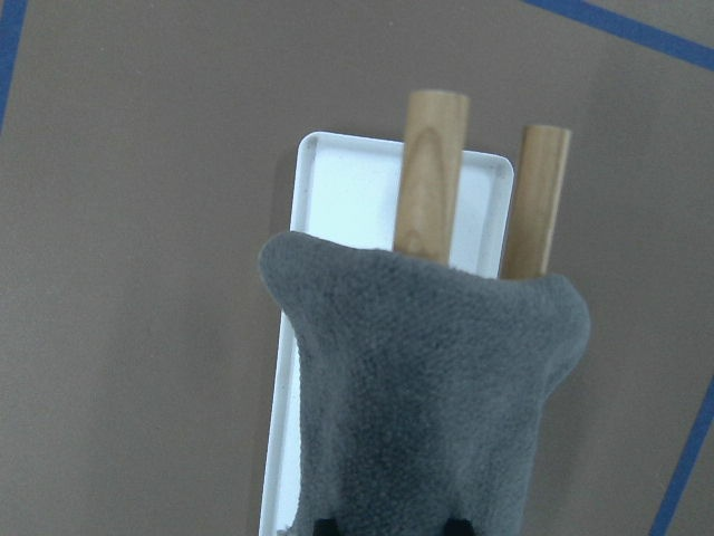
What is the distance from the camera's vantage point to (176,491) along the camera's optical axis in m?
0.27

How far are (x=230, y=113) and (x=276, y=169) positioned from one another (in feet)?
0.11

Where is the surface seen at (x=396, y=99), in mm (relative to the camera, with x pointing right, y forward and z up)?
(19, 252, 83)

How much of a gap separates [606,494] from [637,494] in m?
0.02

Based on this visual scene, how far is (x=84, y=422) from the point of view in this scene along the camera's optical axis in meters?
0.26

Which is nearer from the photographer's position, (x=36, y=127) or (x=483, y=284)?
(x=483, y=284)

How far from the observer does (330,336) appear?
4.89 inches

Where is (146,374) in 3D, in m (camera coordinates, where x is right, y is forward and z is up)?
(-0.107, 0.263, -0.052)

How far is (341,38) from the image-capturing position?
246 millimetres

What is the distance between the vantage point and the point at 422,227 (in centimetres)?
12.7

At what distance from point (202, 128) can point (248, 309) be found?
0.09m

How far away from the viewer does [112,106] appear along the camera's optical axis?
0.795 feet

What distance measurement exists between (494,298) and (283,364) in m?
0.17

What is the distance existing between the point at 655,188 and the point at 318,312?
225mm

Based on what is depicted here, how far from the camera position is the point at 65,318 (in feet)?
0.84

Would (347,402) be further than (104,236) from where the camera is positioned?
No

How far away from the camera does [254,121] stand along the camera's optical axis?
24.8 centimetres

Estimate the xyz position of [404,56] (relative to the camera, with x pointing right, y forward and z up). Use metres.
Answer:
(0.022, 0.249, 0.103)

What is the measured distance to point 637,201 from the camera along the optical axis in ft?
0.88

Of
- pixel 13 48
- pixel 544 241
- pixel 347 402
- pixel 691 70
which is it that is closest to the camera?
pixel 347 402

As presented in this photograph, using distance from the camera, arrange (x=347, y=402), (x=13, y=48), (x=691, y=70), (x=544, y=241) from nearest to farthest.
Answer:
(x=347, y=402), (x=544, y=241), (x=13, y=48), (x=691, y=70)

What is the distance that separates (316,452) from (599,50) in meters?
0.24

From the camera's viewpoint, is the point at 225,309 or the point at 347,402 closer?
the point at 347,402
